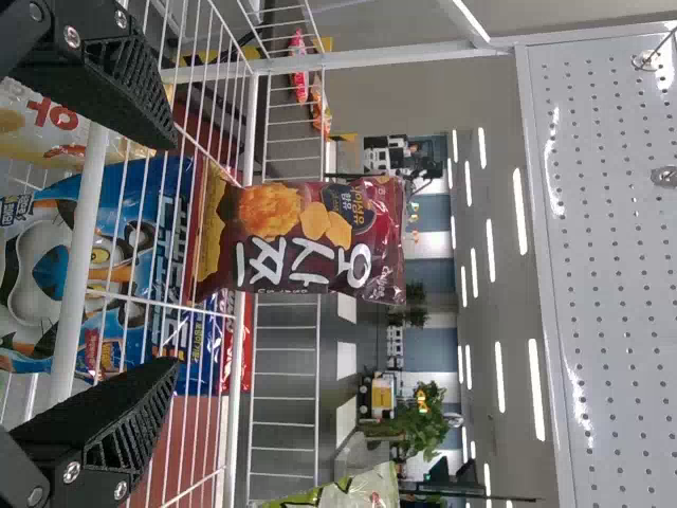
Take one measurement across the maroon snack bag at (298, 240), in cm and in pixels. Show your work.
Real size ~ 21.8 cm
Endpoints: (202, 240), (400, 240)
Apparent size = 400 - 202 = 198 px
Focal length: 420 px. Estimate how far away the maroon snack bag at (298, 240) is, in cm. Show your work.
Distance = focal length * real size / apparent size = 420 * 21.8 / 198 = 46.2 cm
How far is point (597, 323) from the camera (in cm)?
43.5
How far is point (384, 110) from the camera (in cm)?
222.8
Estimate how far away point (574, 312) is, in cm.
44.1
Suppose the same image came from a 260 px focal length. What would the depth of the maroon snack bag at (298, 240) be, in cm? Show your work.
Distance = focal length * real size / apparent size = 260 * 21.8 / 198 = 28.6 cm
